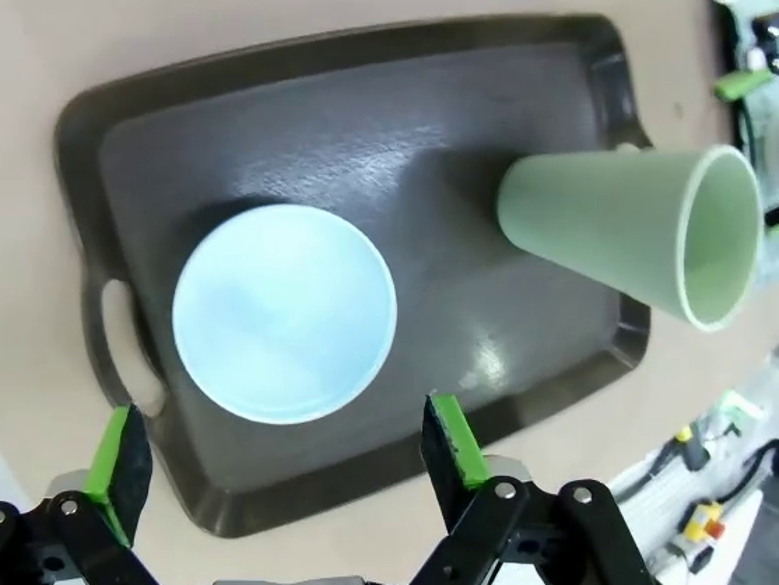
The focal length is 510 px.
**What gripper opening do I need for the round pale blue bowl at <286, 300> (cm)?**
About 11.5 cm

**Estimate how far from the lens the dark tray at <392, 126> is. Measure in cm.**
About 30.4 cm

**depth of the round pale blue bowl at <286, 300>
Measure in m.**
About 0.281 m

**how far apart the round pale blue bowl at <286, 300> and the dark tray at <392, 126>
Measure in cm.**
About 12.4 cm

